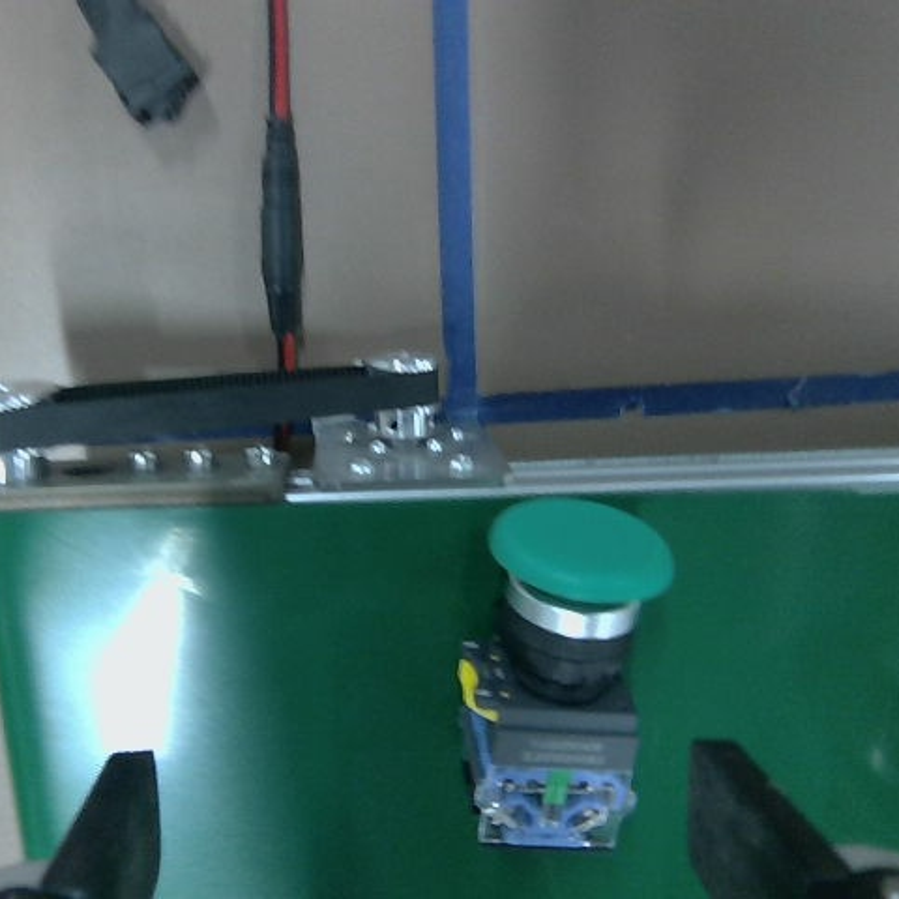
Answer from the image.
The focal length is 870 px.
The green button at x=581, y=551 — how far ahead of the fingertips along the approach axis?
4.4 cm

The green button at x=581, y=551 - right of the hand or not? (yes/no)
yes

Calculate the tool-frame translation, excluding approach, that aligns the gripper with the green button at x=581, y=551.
right: 4.1 cm and up: 3.0 cm

